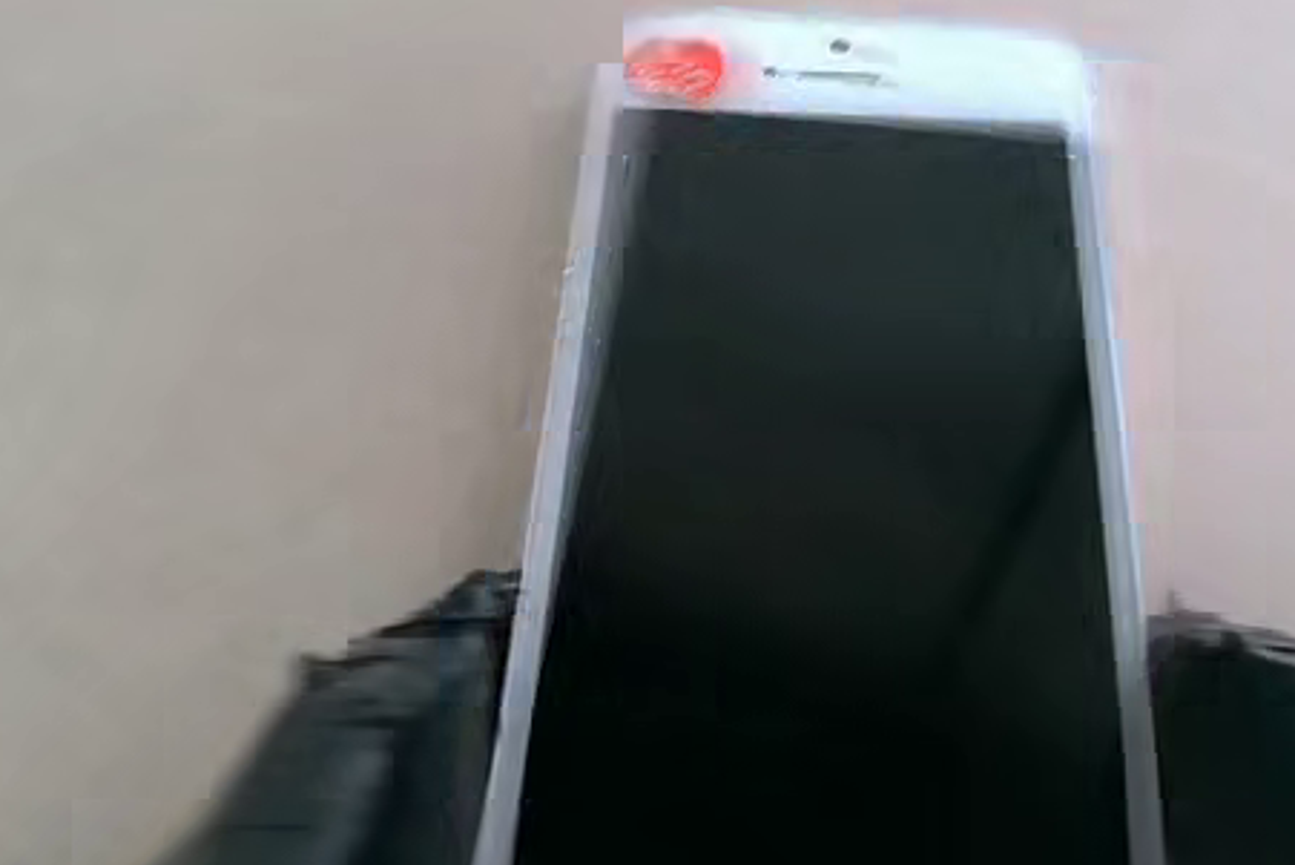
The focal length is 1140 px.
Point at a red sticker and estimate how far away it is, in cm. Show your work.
Pixel: (679, 67)
Edge pixels: (627, 68), (725, 68)
Size in pixels = 725 - 627 = 98 px
Real size ≈ 1.1 cm
Distance from the camera = focal length · real size / size in pixels = 1140 · 1.1 / 98 = 12.8 cm
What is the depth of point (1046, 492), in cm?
10.3
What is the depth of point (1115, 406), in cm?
10.7
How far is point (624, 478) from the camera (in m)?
0.102
